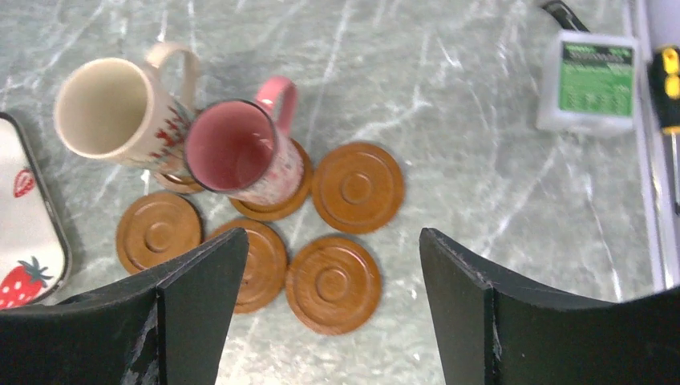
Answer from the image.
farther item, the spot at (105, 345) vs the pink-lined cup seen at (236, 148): the pink-lined cup seen at (236, 148)
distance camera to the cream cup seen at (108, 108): 13.3 inches
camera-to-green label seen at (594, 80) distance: 14.8 inches
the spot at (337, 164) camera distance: 16.5 inches
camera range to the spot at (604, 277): 15.1 inches
